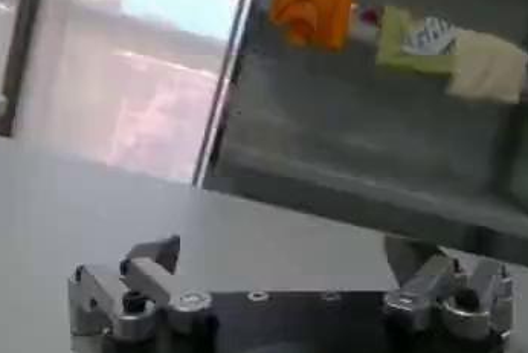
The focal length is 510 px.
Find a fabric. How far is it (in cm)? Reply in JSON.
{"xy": [312, 2], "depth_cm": 113.7}
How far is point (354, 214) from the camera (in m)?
1.617
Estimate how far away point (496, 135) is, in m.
1.628
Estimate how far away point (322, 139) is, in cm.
156.1
